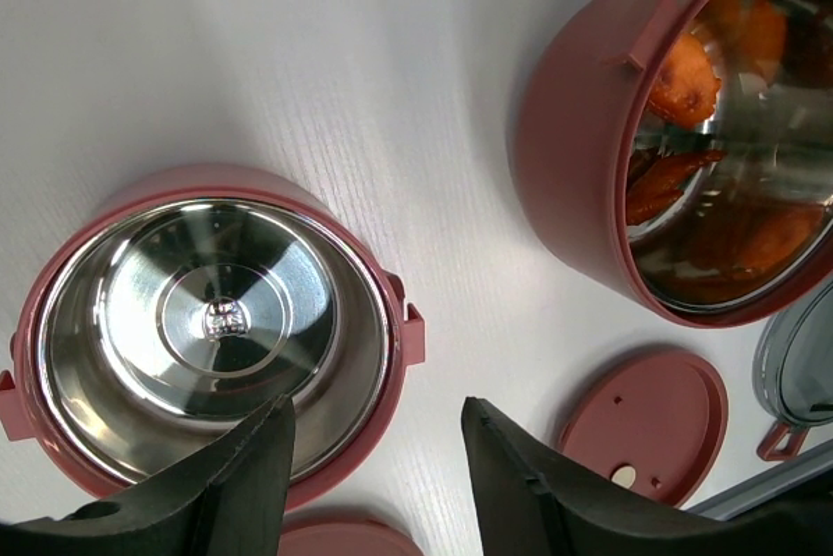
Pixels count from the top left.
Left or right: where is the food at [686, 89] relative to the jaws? right
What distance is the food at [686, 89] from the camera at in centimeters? around 26 centimeters
